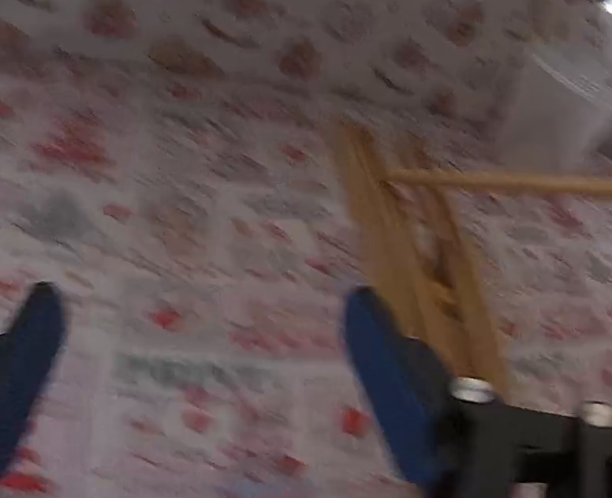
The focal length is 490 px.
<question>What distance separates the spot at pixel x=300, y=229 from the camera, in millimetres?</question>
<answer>The camera is 243 millimetres from the spot at pixel x=300, y=229.</answer>
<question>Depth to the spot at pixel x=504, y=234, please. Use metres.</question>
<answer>It's about 0.301 metres away.</answer>
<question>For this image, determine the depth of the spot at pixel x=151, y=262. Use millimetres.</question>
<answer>Roughly 198 millimetres from the viewpoint.</answer>
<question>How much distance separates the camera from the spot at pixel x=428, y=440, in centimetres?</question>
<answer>The camera is 7.6 centimetres from the spot at pixel x=428, y=440.</answer>
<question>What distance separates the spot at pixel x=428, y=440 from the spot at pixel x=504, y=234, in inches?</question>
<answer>I'd say 10.0 inches.</answer>
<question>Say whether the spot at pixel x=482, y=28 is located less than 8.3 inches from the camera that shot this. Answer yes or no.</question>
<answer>no</answer>
